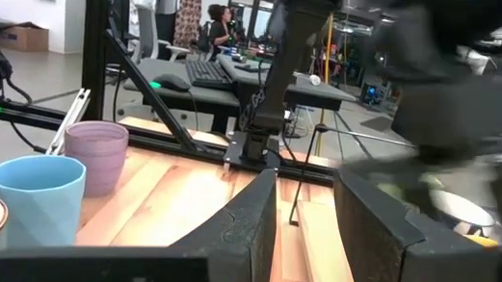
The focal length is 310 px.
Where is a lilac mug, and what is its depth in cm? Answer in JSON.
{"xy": [95, 139], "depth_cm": 48.4}
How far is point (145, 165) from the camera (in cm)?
61.5
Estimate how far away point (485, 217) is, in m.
0.37
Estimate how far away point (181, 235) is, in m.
0.45
